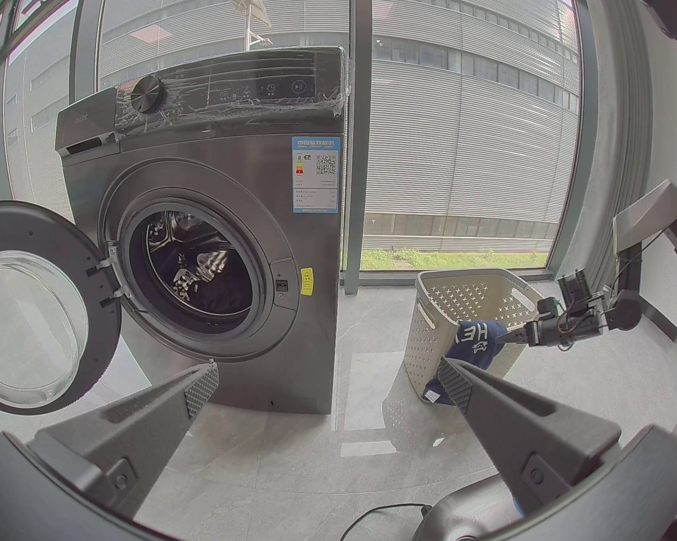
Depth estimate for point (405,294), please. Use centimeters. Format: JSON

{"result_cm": 121.9}

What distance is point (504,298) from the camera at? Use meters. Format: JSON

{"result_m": 0.733}

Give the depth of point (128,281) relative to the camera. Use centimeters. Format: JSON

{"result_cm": 41.0}

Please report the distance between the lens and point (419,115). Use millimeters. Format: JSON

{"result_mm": 899}

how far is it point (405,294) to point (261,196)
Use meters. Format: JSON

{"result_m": 1.035}

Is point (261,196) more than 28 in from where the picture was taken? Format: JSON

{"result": false}

